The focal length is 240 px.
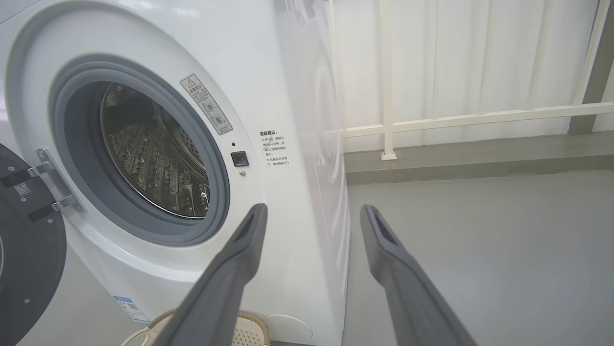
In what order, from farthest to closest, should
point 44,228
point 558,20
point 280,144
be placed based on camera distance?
point 558,20 → point 44,228 → point 280,144

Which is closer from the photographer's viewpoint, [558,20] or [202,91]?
[202,91]

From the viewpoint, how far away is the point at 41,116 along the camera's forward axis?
36.9cm

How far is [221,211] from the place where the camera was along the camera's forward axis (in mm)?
378

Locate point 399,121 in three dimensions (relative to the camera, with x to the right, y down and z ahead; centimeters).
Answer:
(45.5, -24.5, 111.3)

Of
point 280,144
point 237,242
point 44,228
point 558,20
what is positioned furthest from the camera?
point 558,20

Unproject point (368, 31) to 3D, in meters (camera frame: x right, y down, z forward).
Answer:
(0.259, -0.570, 0.933)

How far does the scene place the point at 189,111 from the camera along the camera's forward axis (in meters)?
0.309

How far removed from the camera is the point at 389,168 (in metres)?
1.098

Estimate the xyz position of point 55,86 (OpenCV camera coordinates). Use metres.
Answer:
(-0.373, -0.131, 0.335)

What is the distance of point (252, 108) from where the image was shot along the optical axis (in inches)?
10.63

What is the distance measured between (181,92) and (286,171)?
0.168 meters

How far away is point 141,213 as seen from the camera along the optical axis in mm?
471

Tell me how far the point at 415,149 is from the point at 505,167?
0.385 metres

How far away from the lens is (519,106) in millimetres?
965

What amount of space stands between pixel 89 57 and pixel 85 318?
794 millimetres

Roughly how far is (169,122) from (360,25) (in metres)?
0.802

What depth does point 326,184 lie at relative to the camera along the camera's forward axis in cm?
41.3

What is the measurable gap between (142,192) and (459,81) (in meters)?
1.195

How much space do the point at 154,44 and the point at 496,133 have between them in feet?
4.527

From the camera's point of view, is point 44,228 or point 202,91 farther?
point 44,228

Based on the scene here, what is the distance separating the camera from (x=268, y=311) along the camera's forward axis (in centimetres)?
45.6
